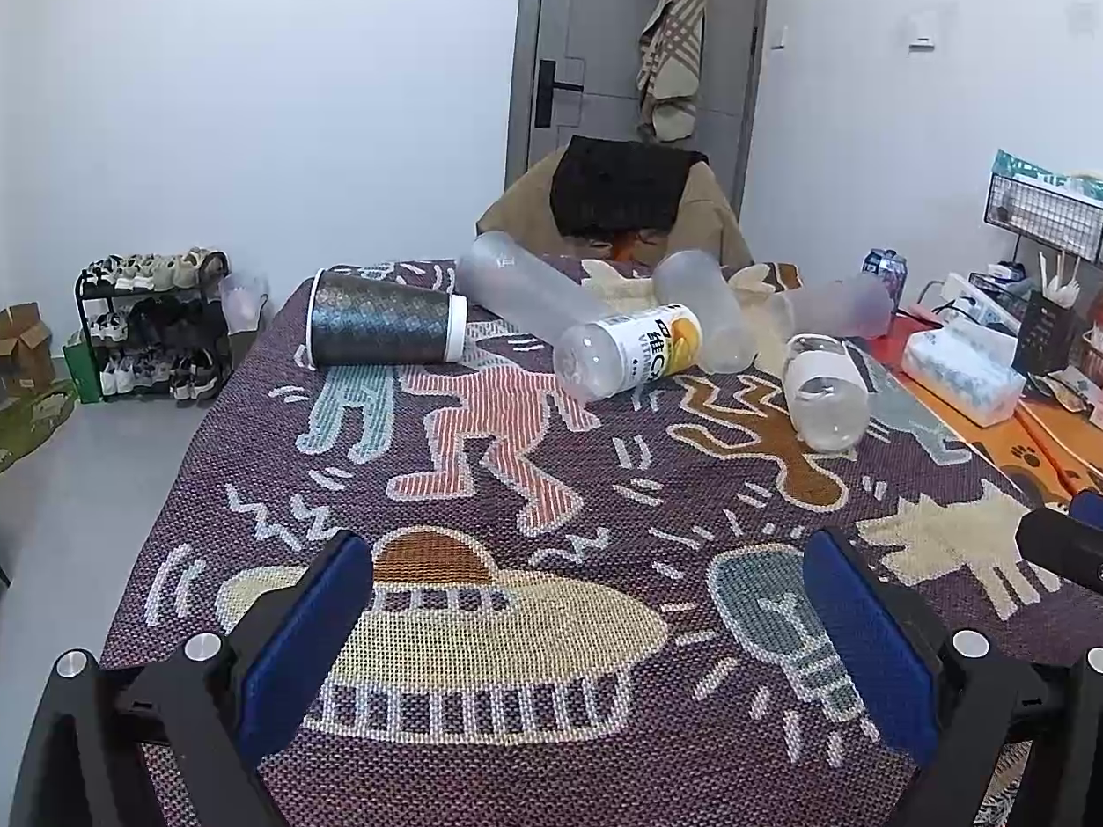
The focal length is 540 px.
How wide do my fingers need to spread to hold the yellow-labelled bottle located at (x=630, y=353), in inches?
Around 2.4 inches across.
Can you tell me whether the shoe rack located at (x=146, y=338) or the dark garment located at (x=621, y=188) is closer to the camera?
That's the dark garment.
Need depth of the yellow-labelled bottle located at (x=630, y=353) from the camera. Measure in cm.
That's 42.8 centimetres.
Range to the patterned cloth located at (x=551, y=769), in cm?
Looks like 18.2 centimetres.
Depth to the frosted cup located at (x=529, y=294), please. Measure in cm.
About 52.9 centimetres from the camera.
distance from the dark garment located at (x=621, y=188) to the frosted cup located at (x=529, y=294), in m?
Approximately 0.667 metres.
